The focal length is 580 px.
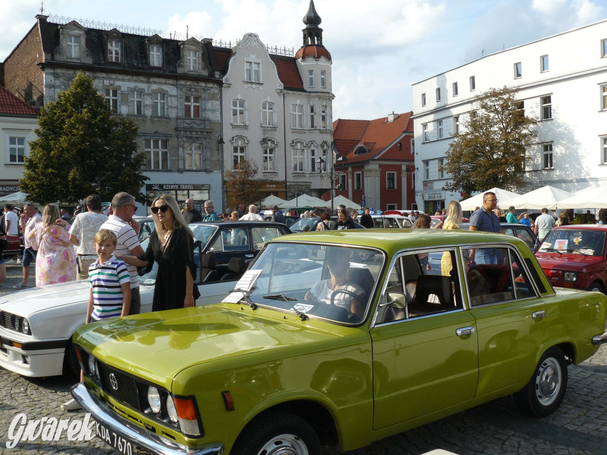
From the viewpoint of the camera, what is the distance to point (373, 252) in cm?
416

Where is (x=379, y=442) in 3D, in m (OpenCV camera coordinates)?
(0.61, 1.73, 4.66)

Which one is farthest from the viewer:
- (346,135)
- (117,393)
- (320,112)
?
(346,135)

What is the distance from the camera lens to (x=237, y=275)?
25.0 feet

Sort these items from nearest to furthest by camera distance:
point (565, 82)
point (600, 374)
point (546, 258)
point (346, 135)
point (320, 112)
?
point (600, 374)
point (546, 258)
point (565, 82)
point (320, 112)
point (346, 135)

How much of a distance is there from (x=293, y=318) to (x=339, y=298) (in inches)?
14.0

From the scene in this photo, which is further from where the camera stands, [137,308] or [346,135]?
[346,135]

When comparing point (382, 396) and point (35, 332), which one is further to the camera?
point (35, 332)

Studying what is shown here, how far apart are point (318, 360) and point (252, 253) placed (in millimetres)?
5729

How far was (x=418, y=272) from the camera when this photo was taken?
4520 mm

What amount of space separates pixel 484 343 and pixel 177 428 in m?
2.45

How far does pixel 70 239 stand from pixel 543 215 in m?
15.2

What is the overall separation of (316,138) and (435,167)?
10.8m

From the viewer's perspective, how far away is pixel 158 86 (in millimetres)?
41812

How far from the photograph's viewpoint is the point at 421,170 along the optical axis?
172ft

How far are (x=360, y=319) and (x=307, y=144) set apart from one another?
45.9 metres

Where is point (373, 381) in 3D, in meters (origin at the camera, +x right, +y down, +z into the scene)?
(0.45, 0.99, 3.74)

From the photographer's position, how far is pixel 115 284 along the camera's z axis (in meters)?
5.26

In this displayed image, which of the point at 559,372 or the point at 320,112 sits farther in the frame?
the point at 320,112

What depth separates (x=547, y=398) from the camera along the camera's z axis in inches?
204

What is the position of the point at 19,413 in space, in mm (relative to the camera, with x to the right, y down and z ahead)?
(-2584, 1698, 5273)

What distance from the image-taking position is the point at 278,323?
13.2 ft

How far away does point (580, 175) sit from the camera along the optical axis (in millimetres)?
37844
